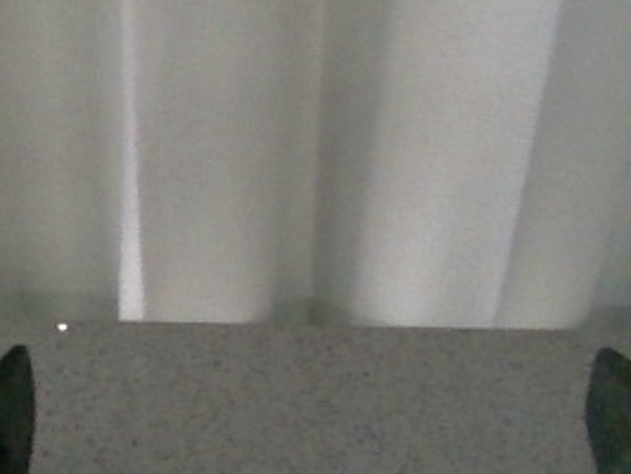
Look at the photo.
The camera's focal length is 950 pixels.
Query: Please give distance of the spot at pixel (518, 86) from the spot at pixel (380, 456). Answer in cm. Format: JSON
Result: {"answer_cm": 19.9}
Query: How far would I have to move to get from the spot at pixel (359, 280) to the spot at pixel (5, 221) in a straight line, in cm? Format: JSON
Result: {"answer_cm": 21.4}
Query: what is distance of the spot at pixel (380, 456) to the camera
Answer in cm. Format: JSON
Result: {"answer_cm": 49.8}
